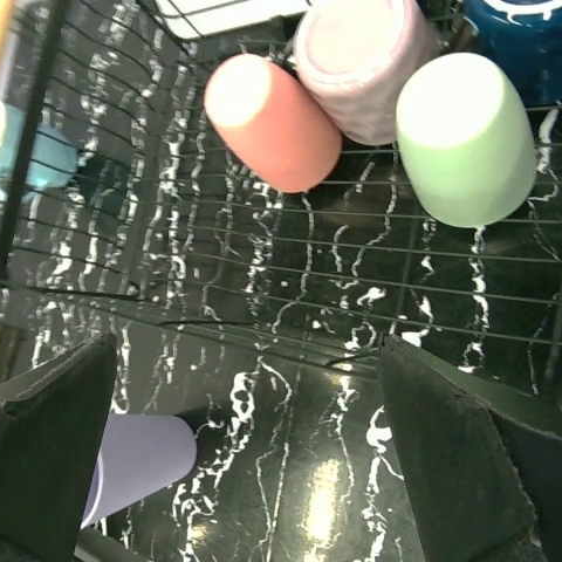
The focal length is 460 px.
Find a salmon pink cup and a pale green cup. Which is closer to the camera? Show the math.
Salmon pink cup: at (273, 123), depth ≈ 31.1 cm
Pale green cup: at (466, 139), depth ≈ 21.9 cm
Compare the depths: 21.9 < 31.1
Closer: pale green cup
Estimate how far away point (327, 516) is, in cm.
36.3
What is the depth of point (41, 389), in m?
0.099
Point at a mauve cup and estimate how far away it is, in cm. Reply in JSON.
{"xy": [361, 53], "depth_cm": 28.6}
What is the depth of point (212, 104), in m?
0.316
